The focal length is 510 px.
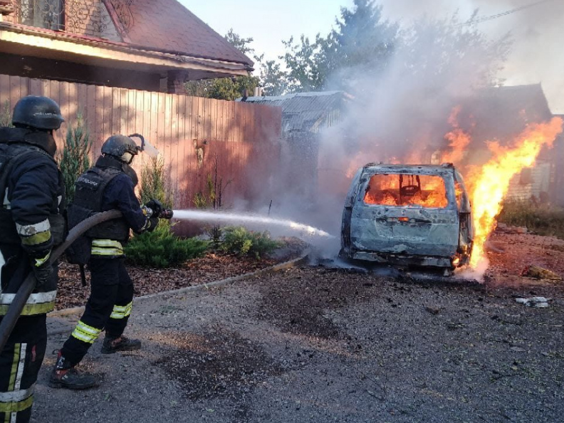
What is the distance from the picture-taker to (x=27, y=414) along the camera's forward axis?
2.93m

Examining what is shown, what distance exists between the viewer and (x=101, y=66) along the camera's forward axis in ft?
42.4

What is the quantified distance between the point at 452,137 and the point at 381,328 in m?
12.8

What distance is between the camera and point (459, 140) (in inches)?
667

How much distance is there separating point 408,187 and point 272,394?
6412mm

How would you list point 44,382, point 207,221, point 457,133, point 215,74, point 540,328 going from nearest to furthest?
1. point 44,382
2. point 540,328
3. point 207,221
4. point 215,74
5. point 457,133

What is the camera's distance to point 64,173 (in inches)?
306

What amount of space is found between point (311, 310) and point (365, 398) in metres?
2.17

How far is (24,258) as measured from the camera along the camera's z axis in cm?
296

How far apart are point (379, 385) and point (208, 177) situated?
7.64 meters

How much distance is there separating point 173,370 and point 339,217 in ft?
33.4

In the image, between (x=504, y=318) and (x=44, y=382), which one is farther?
(x=504, y=318)

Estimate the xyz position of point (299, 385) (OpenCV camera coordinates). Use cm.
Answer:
(14, 139, 408)

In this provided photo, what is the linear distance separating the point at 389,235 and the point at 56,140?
580cm

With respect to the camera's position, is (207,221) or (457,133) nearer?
(207,221)

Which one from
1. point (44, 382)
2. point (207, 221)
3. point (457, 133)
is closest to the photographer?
point (44, 382)

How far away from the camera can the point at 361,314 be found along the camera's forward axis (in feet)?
19.7

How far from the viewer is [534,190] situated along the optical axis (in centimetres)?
2593

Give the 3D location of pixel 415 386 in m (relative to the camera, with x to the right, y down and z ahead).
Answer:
(1.07, 1.41, 4.15)

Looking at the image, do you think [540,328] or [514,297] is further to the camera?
[514,297]

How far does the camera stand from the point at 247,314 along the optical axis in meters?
5.82

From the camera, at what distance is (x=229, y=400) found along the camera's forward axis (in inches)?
148

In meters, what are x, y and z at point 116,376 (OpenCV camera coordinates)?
(-1.35, 1.34, 4.06)
